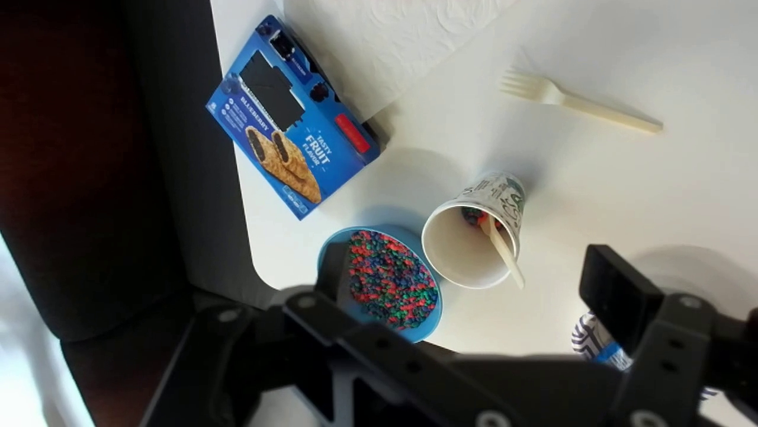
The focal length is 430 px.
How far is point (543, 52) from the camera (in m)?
0.412
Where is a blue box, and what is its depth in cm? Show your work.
Position in the image: (350, 169)
Endpoints: (236, 56), (343, 184)
Size in pixels = √((343 − 236)² + (184 − 56)²) = 167 px
Real size ≈ 19.9 cm
Depth = focal length × real size / size in pixels = 430 × 19.9 / 167 = 51.2 cm
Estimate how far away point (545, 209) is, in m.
0.478
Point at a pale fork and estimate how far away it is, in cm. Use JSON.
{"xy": [591, 110], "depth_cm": 41.1}
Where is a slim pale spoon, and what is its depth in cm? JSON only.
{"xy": [504, 254], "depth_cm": 39.1}
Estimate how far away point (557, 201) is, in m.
0.469
